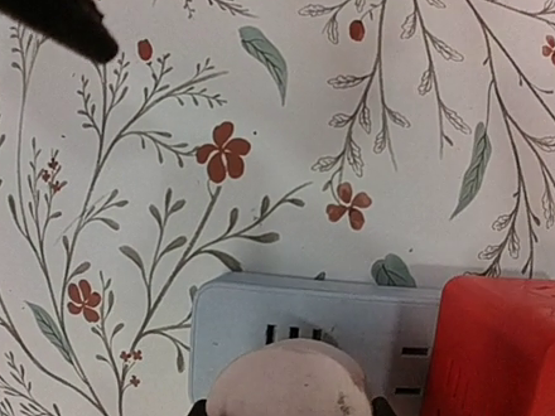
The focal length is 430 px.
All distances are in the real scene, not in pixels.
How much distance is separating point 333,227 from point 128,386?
3.87 inches

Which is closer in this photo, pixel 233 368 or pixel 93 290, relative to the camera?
pixel 233 368

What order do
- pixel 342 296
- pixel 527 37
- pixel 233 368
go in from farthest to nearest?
pixel 527 37, pixel 342 296, pixel 233 368

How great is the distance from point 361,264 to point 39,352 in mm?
133

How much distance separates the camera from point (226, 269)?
0.14 metres

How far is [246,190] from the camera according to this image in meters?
0.14

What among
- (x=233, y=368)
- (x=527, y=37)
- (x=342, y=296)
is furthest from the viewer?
(x=527, y=37)

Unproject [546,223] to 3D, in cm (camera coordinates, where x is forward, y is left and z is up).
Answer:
(13.7, -9.9, -0.6)

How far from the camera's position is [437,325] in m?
0.11

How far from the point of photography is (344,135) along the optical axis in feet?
0.47

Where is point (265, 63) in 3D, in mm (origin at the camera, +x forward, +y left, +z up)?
(144, 4, 50)

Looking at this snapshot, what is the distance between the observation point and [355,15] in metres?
0.14

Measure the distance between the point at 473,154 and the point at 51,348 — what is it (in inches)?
6.98

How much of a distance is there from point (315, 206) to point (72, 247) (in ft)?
0.30

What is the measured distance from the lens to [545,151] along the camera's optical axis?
0.448ft

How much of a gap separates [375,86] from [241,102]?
4.7cm

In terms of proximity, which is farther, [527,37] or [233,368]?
[527,37]

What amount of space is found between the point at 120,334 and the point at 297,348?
92mm

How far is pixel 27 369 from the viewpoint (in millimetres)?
152

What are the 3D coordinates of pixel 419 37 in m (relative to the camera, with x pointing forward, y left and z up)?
(0.140, -0.051, 0.061)

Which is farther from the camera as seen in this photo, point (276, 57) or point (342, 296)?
point (276, 57)

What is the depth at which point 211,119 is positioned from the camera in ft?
0.48

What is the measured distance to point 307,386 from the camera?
0.258ft
